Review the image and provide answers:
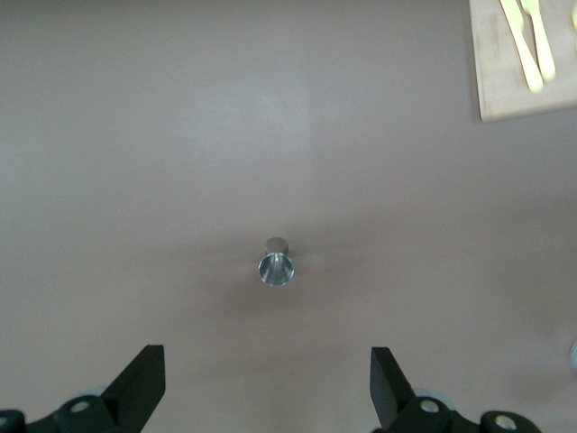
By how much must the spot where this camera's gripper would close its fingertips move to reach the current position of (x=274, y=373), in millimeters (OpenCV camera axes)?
(-20, 213, 464)

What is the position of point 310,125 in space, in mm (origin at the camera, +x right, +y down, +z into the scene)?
(30, -151, 559)

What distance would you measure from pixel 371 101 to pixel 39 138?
526mm

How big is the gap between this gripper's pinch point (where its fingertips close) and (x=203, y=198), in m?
0.438

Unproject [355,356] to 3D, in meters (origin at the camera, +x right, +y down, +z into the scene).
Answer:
(0.116, 0.247, 0.632)

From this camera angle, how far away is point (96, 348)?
60.2cm

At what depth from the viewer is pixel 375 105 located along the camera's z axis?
1.831 ft

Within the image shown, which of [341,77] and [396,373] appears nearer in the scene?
[396,373]

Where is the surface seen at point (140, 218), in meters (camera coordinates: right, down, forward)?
(-0.247, -0.003, 0.569)

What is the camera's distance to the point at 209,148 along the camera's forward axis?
55.6 cm

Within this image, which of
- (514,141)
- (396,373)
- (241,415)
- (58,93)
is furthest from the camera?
(241,415)

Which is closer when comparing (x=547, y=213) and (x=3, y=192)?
(x=3, y=192)

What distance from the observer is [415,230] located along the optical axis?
597 mm

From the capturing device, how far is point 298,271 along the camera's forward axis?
1.965 ft

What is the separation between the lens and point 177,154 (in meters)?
0.555

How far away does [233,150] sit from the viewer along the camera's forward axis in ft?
1.834

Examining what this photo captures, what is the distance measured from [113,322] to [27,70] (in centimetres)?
41.8

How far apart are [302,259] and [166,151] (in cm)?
28.3

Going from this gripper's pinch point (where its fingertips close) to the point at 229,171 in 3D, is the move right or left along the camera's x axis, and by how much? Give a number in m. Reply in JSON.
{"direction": "left", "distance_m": 0.090}

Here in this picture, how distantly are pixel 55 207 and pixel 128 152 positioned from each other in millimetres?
150

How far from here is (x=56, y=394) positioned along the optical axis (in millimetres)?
612

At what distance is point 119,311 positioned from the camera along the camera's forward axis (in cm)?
59.4

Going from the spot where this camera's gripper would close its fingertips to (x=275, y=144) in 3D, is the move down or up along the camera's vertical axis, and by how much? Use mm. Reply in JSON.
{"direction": "up", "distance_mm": 183}

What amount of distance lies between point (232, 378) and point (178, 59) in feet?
1.782

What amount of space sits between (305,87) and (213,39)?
0.515ft

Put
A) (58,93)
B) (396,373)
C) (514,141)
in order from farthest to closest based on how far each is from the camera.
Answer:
(514,141), (58,93), (396,373)

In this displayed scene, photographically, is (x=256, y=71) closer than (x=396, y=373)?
No
